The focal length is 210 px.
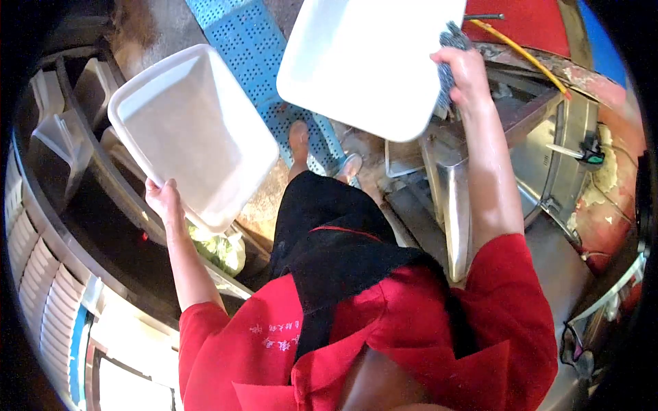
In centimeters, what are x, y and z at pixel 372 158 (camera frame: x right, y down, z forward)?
(24.9, -25.7, 118.0)

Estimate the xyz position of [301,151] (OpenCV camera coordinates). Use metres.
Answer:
(-0.135, -0.245, 0.988)

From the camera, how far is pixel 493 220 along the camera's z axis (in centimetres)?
21.9

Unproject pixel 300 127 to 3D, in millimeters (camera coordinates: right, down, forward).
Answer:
(-137, -358, 952)

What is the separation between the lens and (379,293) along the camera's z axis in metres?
0.20

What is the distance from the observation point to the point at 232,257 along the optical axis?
950 millimetres

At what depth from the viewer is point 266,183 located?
1131 mm

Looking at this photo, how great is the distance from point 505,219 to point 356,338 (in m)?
0.24

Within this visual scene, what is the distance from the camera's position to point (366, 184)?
120.8cm

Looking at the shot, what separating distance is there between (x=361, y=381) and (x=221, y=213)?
1.499 feet

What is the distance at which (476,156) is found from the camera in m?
0.23

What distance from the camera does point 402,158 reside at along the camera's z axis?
1120mm

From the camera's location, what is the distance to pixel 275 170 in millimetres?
1102

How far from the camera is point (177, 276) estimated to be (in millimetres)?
280
